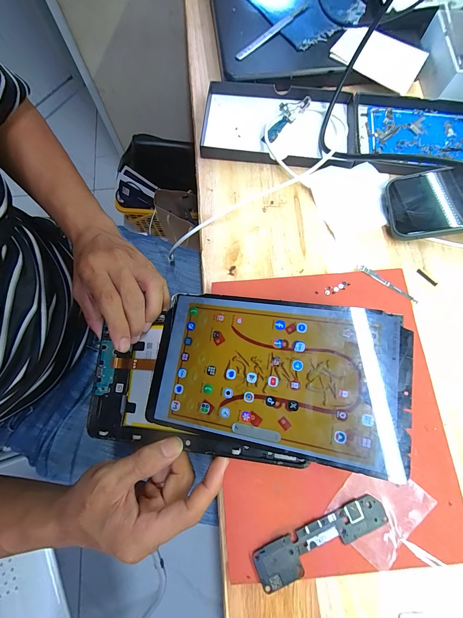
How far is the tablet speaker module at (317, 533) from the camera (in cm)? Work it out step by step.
Edges: (257, 575), (383, 507)
True span ≈ 11.2 cm
Span in the image = √((383 - 257)² + (575 - 507)²) = 143 px
Focal length ≈ 270 px
Distance = focal length · true span / span in the image = 270 · 11.2 / 143 = 21.1 cm
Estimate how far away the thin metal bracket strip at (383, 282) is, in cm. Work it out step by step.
Edges: (358, 266), (417, 302)
True span ≈ 7.0 cm
Span in the image = √((417 - 358)² + (302 - 266)²) = 69 px
Distance = focal length · true span / span in the image = 270 · 7.0 / 69 = 27.4 cm
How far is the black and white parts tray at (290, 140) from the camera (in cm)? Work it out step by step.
Edges: (203, 118), (349, 132)
True span ≈ 17.6 cm
Span in the image = √((349 - 203)² + (132 - 118)²) = 147 px
Distance = focal length · true span / span in the image = 270 · 17.6 / 147 = 32.3 cm
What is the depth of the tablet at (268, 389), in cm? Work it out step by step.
Edges: (98, 354), (410, 401)
True span ≈ 27.5 cm
Span in the image = √((410 - 98)² + (401 - 354)²) = 316 px
Distance = focal length · true span / span in the image = 270 · 27.5 / 316 = 23.5 cm
